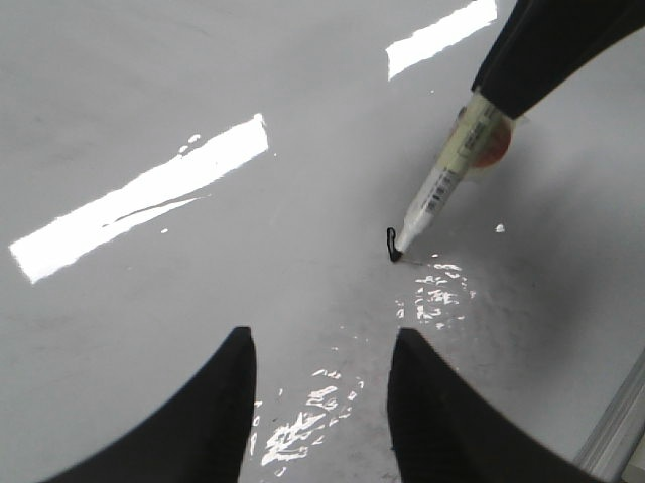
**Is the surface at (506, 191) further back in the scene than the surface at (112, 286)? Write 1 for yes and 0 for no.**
1

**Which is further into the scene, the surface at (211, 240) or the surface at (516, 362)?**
The surface at (516, 362)

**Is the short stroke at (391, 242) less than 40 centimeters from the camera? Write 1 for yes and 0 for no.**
1

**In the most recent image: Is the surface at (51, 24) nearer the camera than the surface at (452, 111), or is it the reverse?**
The surface at (51, 24)

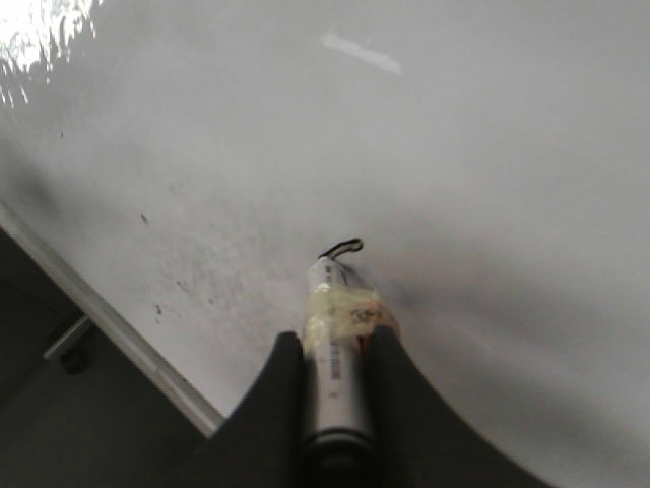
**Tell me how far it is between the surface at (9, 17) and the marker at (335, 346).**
~33.6 centimeters

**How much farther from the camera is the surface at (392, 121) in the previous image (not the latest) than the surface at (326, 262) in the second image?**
14.7 centimeters

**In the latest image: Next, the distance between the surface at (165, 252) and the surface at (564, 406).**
~20.5 centimeters

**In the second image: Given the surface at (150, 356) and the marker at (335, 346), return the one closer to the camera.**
The marker at (335, 346)

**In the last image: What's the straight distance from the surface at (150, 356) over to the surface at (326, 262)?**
~20.5 centimeters

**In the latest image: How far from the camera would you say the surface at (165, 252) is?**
~27.4 centimeters

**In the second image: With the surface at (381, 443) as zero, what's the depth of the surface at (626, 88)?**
~5.8 centimeters

